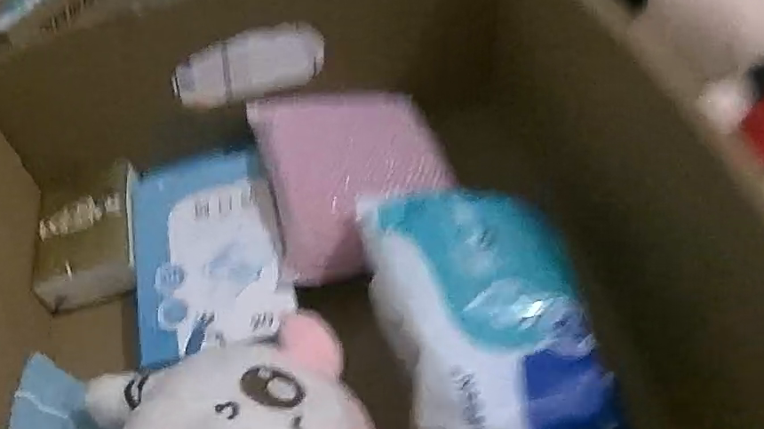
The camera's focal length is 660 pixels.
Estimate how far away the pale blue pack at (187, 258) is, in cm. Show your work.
Real span ≈ 6.7 cm
Endpoints: (134, 271), (278, 237)
Span in pixels = √((278 - 134)² + (271 - 237)²) = 148 px
Distance = focal length · real span / span in pixels = 660 · 6.7 / 148 = 29.9 cm
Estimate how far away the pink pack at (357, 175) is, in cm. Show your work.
Real span ≈ 8.0 cm
Endpoints: (275, 197), (443, 154)
Span in pixels = √((443 - 275)² + (197 - 154)²) = 173 px
Distance = focal length · real span / span in pixels = 660 · 8.0 / 173 = 30.5 cm
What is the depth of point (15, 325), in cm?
27.3
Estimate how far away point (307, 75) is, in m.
0.316
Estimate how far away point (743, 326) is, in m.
0.168
